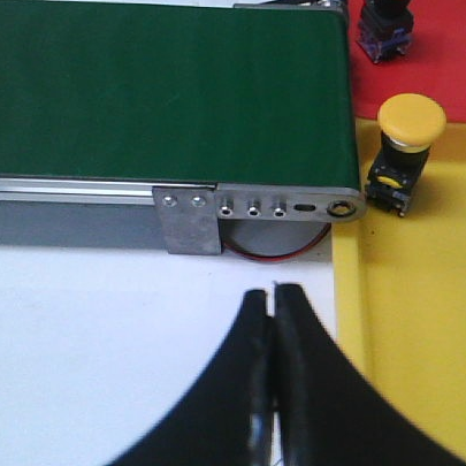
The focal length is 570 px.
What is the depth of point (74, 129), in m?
0.318
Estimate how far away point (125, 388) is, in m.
0.303
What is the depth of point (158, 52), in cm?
35.8
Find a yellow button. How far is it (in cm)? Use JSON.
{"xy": [411, 117], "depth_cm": 31.8}
